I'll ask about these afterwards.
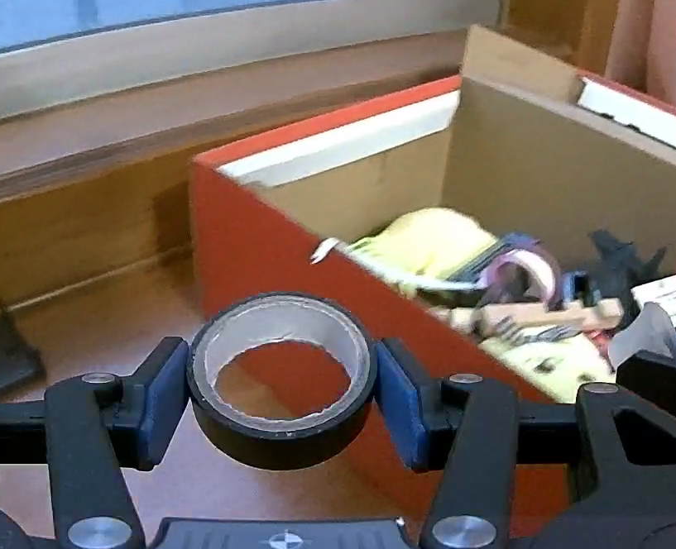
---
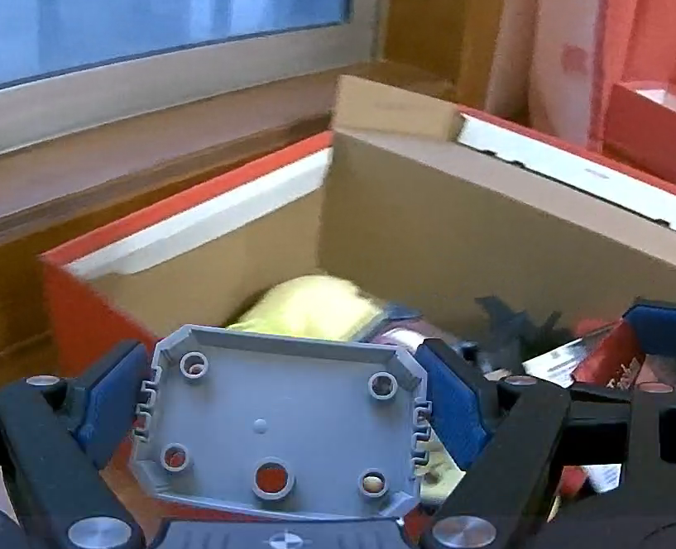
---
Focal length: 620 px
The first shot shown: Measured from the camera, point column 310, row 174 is 39 centimetres away.
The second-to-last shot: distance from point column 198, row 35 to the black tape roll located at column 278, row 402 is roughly 31 centimetres
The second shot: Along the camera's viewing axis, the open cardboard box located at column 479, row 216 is 40 centimetres out.
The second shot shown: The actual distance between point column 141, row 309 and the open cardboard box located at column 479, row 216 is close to 22 centimetres.
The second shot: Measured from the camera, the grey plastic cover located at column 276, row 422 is 13 centimetres away.
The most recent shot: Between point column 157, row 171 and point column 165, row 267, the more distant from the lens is point column 157, row 171.
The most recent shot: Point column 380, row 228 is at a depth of 45 centimetres.
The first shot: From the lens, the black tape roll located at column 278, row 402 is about 34 centimetres away.
